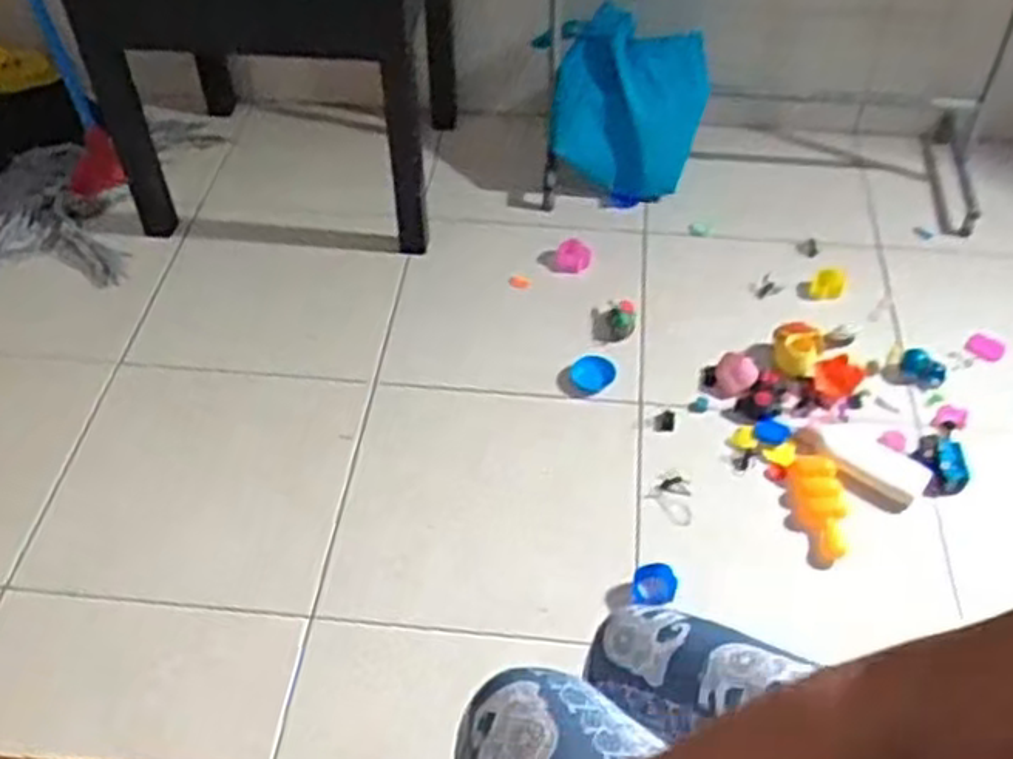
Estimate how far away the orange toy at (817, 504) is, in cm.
139.1
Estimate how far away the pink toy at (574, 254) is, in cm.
179.9
